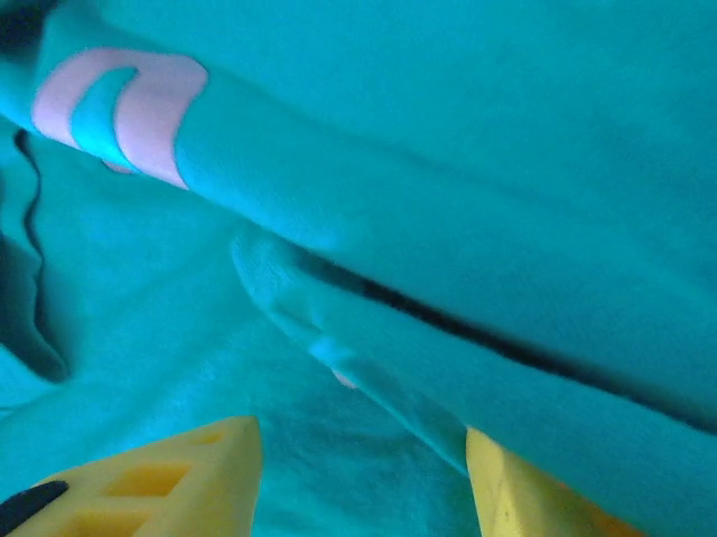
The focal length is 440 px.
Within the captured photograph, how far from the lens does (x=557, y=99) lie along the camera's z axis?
0.301 ft

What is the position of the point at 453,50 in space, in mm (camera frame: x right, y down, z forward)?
(20, -48, 95)

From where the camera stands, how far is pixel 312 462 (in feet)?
0.359

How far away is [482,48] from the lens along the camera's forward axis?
9.4 centimetres

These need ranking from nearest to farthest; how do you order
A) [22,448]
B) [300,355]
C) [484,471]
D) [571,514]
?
[571,514] → [484,471] → [300,355] → [22,448]

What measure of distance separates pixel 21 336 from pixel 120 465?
93mm

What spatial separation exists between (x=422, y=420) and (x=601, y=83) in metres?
0.082

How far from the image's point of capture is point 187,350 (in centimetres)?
12.0

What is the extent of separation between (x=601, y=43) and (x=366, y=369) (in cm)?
8.6

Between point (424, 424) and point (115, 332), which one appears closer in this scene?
point (424, 424)

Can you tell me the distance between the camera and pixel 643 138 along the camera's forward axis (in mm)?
89

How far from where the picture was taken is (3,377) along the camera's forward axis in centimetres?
13.1

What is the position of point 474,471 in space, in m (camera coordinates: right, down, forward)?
(0.024, 0.042, 0.090)

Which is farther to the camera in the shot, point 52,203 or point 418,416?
point 52,203

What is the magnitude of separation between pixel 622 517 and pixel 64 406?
0.144 metres

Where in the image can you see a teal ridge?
[448,134]

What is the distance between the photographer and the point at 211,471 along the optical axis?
0.225 ft

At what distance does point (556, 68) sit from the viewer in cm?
9.2
